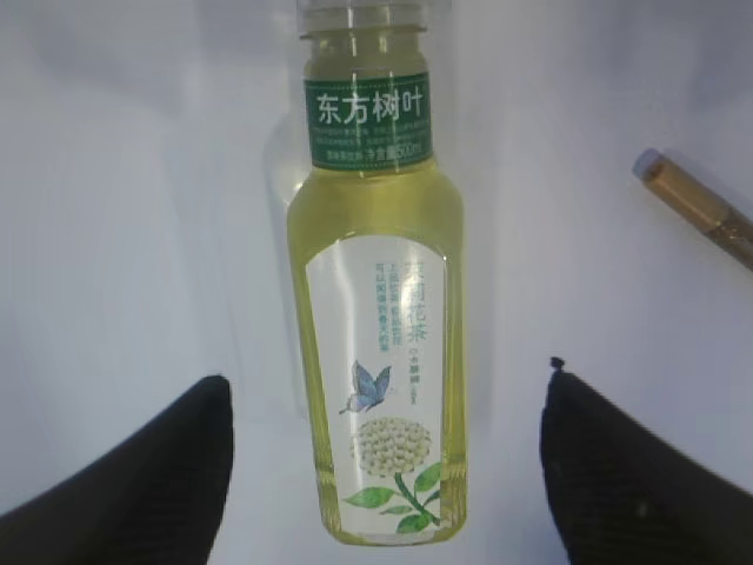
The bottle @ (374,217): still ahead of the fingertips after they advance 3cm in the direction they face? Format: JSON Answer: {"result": true}
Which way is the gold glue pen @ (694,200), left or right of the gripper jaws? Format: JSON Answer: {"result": "right"}
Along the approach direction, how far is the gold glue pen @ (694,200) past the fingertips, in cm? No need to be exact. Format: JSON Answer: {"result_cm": 12}
